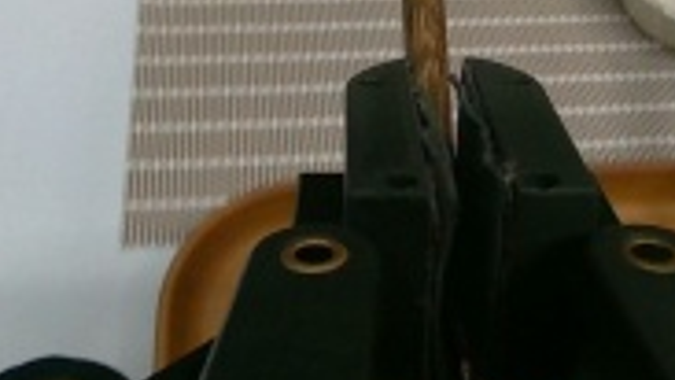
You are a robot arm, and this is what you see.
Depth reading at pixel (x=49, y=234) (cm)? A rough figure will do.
~21 cm
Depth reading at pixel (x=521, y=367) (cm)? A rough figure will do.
~8 cm
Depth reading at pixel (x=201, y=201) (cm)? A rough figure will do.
~21 cm
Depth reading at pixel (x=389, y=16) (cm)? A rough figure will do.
~26 cm
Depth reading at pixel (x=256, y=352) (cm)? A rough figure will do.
~6 cm
